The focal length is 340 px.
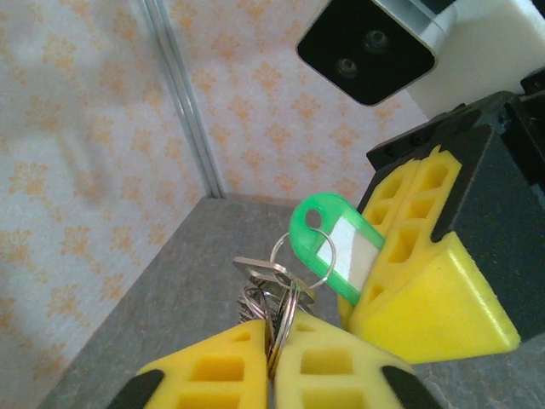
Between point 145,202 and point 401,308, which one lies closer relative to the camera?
point 401,308

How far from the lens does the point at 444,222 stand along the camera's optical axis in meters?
0.084

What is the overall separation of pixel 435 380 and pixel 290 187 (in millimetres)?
479

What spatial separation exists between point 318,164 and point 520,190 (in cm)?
64.0

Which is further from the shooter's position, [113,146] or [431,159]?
[113,146]

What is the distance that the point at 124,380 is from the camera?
1.674 ft

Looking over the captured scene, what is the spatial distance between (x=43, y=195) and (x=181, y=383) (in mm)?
537

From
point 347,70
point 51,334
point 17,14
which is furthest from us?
point 51,334

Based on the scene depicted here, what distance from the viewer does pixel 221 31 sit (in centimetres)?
60.9

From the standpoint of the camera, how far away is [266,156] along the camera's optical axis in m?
0.759

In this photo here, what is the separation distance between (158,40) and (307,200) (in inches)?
26.37

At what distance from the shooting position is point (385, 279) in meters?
0.091

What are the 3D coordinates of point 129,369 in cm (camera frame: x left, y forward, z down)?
(21.9, 52.5, 25.9)

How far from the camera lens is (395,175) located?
12.2 centimetres

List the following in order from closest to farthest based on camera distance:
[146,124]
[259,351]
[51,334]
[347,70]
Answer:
[259,351]
[347,70]
[51,334]
[146,124]

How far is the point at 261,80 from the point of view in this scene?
0.643m

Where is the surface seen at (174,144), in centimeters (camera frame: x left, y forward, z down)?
(20.7, 73.6, -13.4)

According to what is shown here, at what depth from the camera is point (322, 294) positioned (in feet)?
1.868

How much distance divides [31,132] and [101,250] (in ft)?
0.743

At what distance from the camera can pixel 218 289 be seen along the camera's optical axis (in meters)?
0.617

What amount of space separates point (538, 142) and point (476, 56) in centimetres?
3.9

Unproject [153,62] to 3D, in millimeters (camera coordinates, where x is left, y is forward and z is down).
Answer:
(225, 653, -280)

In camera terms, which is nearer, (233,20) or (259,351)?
(259,351)
